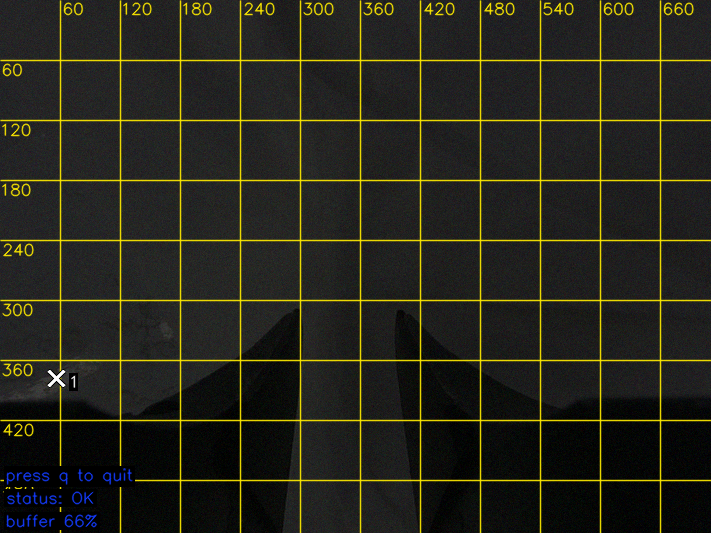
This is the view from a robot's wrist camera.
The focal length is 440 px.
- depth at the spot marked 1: 20.2 centimetres.
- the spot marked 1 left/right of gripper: Left.
